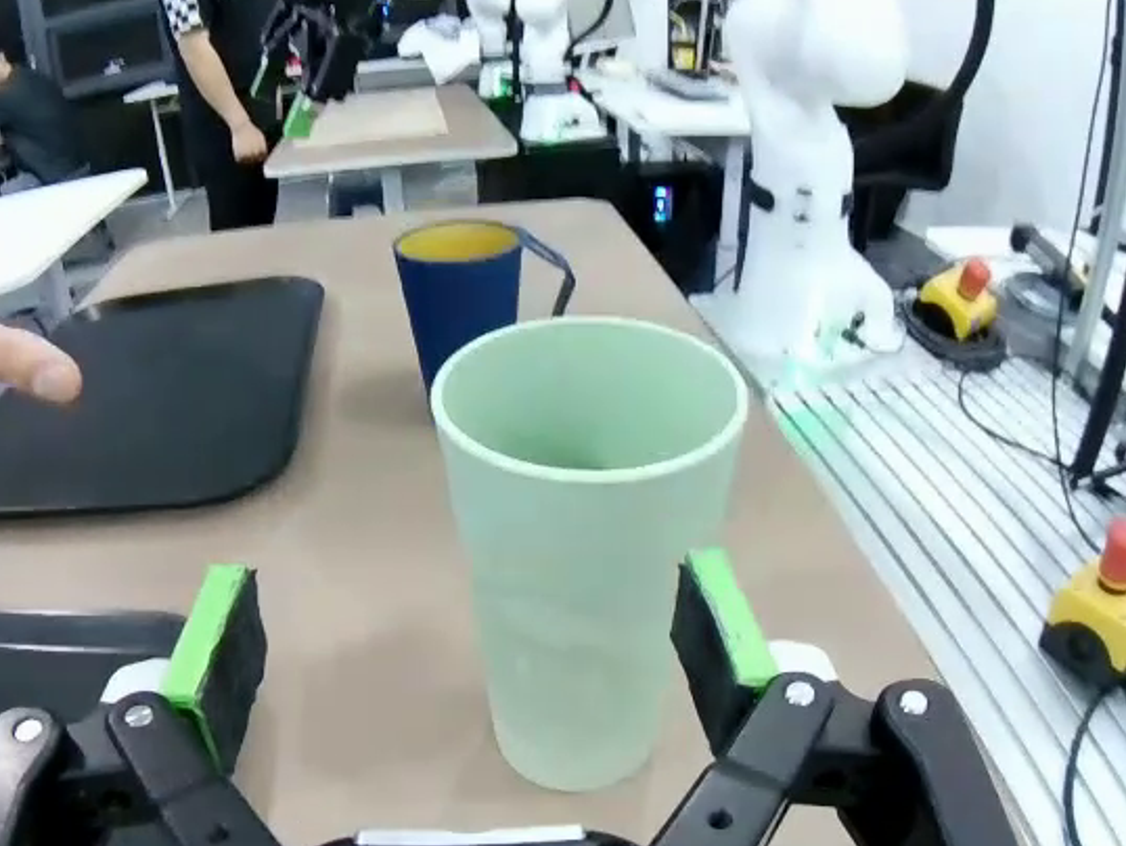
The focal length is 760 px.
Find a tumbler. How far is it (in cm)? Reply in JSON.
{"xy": [593, 522], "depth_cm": 17.7}
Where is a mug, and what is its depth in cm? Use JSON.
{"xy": [463, 296], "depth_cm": 43.0}
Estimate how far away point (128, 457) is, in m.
0.472
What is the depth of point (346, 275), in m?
0.742
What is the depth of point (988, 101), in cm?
248.4
